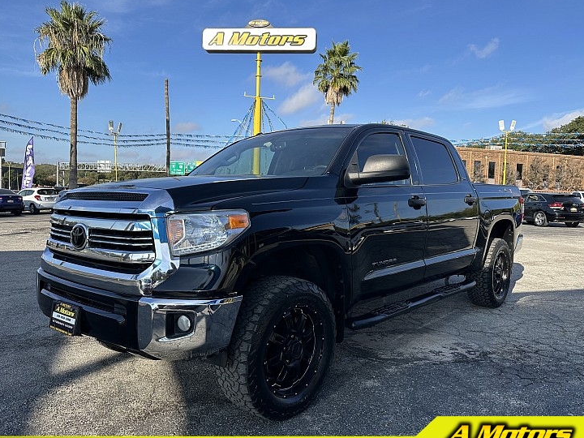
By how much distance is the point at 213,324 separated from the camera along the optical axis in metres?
2.44

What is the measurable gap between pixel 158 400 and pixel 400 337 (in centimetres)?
240

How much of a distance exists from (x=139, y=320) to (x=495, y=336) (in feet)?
11.7

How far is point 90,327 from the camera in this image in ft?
8.78

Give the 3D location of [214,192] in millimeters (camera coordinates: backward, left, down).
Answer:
(-2733, 459, -156)

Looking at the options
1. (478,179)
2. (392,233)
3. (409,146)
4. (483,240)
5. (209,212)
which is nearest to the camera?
(209,212)

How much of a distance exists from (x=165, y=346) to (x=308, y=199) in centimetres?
128

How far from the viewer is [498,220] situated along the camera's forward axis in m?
5.60

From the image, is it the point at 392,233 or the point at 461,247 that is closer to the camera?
the point at 392,233

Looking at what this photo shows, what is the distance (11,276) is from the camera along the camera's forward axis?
716cm

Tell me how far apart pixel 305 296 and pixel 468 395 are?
55.5 inches

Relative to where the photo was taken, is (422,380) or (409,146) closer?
(422,380)

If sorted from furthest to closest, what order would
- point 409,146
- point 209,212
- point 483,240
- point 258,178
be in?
point 483,240 → point 409,146 → point 258,178 → point 209,212

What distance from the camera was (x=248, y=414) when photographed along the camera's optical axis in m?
2.82

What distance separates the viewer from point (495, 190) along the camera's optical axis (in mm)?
5654

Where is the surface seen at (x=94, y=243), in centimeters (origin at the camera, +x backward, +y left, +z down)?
(-280, 120, 15)

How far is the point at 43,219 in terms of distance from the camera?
21.1 meters

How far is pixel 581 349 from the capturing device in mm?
4151

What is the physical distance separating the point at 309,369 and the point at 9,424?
1.79 m

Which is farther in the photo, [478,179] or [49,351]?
[478,179]

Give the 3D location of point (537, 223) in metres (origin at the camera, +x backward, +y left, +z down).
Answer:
(-21.69, -11.62, 0.21)

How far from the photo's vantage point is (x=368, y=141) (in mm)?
3839

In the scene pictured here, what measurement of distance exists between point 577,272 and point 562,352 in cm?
501
